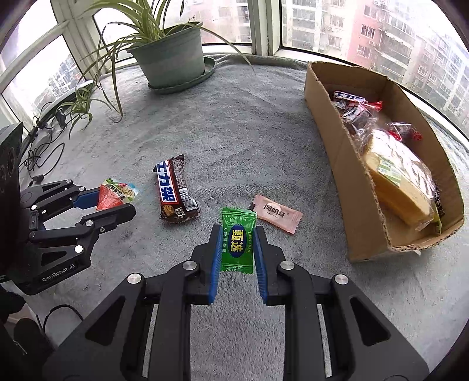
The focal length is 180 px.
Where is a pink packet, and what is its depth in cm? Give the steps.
Position in the image: (280, 216)
Edges: (253, 204), (298, 223)
Apparent size = √((298 - 253)² + (223 - 204)²) = 49 px
True size ≈ 4.6 cm
Depth = focal length · true size / apparent size = 180 · 4.6 / 49 = 16.9 cm
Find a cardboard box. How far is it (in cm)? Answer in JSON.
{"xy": [375, 232], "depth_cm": 9.4}
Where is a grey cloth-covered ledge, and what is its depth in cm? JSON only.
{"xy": [246, 134], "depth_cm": 21.7}
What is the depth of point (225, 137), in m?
0.22
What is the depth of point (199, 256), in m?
0.09
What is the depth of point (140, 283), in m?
0.06
